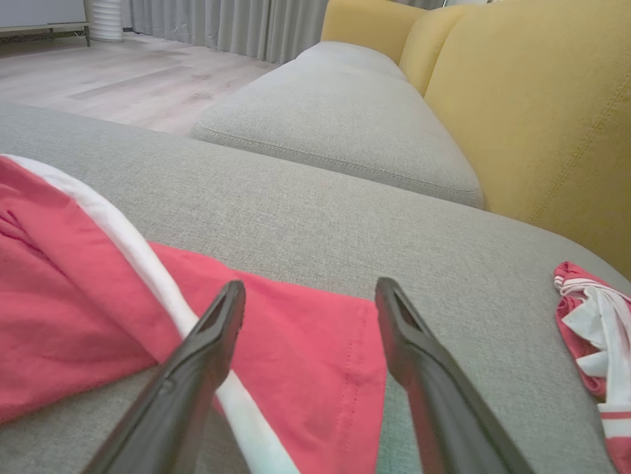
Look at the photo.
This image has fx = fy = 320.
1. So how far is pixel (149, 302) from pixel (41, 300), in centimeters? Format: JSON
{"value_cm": 5}
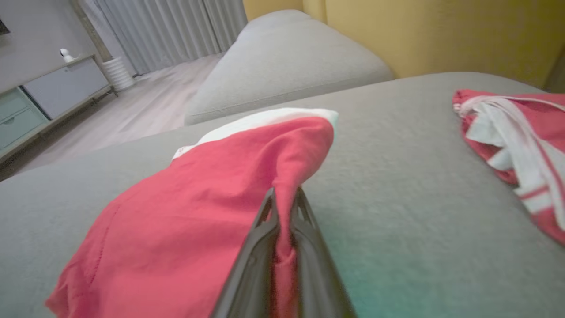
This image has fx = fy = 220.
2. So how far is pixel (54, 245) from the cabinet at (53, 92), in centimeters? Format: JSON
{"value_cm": 249}
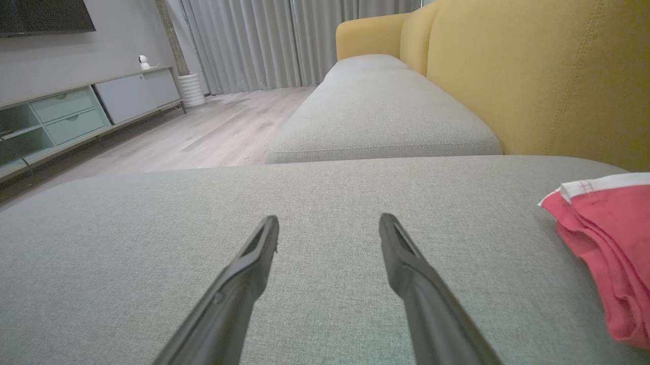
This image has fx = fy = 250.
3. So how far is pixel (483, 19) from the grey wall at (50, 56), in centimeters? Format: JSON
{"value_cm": 279}
